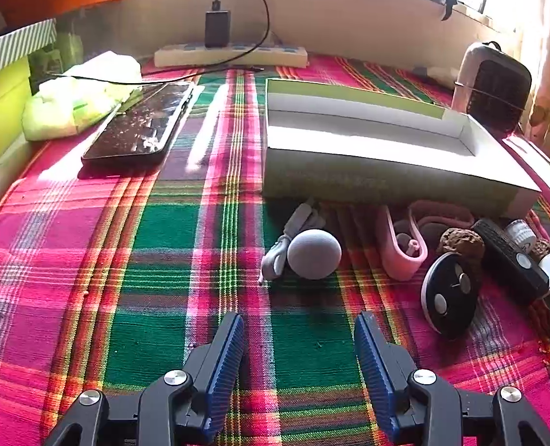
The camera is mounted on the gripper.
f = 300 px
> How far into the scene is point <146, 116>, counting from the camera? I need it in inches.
Close to 10.0 in.
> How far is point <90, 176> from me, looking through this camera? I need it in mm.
202 mm, roughly.
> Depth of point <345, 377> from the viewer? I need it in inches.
Its depth is about 4.5 in.
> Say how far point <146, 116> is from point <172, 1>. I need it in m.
Somewhere around 0.406 m.
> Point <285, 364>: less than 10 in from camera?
yep
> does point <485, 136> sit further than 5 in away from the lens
yep
